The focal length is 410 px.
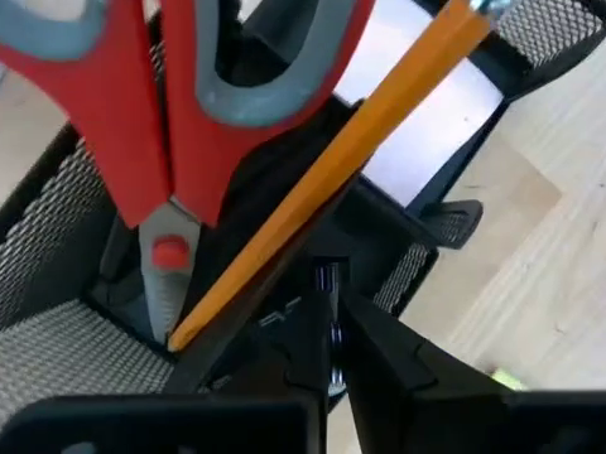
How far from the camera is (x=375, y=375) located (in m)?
0.072

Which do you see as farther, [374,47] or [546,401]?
[374,47]

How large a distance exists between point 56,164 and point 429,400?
3.25 inches

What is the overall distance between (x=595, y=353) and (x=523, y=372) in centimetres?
3.8

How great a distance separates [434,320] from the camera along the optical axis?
0.194 metres

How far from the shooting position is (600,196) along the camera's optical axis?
20.3cm

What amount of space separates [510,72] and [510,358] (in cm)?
13.5

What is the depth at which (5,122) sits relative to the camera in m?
0.173

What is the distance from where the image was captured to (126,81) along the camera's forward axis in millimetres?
66

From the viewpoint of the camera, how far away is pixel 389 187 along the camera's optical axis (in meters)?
0.185

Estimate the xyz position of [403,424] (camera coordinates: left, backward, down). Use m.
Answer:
(-0.015, -0.060, 0.029)

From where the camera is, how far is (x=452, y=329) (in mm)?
195

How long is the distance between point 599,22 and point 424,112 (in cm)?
6.7

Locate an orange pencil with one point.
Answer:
[325, 170]

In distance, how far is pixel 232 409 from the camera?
0.113ft

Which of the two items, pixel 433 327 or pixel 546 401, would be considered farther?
pixel 433 327

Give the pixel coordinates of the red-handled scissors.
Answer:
(168, 139)

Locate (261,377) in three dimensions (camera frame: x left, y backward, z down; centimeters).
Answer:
(0.6, -6.1, 2.3)

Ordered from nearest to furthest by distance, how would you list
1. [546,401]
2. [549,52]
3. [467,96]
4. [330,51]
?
[546,401], [330,51], [549,52], [467,96]
